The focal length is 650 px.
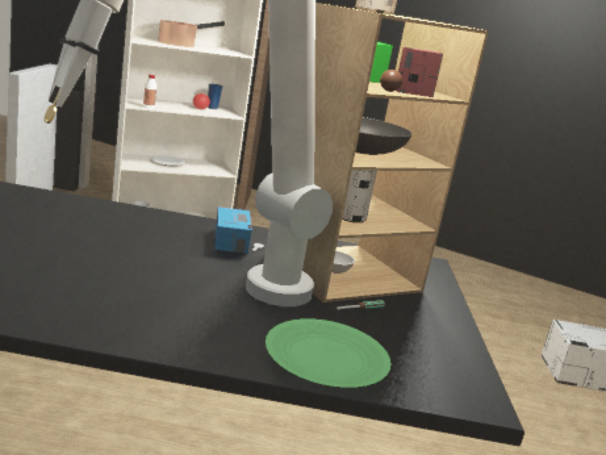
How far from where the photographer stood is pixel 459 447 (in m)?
2.404

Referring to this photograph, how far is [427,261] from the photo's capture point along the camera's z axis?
144.5 cm

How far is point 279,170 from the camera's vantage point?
1.211 meters

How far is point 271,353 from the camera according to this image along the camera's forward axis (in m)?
1.080

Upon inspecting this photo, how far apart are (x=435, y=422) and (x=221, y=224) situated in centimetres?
67.5

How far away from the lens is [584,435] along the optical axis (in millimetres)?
2622

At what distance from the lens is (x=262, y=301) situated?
1.281 meters

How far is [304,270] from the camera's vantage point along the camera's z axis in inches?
54.65

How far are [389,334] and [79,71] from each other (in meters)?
0.730

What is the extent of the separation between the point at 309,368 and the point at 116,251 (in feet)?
1.787

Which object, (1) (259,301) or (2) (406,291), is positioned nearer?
(1) (259,301)

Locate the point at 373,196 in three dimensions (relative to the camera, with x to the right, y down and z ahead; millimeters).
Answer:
(172, -75, 1593)

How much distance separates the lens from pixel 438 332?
1.298 m

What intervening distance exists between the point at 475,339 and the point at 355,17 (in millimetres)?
658

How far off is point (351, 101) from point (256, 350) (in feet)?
1.603

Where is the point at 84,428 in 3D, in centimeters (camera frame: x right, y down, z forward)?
(-71.7, 65.9, 213.1)

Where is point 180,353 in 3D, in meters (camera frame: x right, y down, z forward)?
(-0.200, 0.205, 1.062)

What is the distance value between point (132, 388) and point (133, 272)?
121.1cm

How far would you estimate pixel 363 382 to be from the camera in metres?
1.052
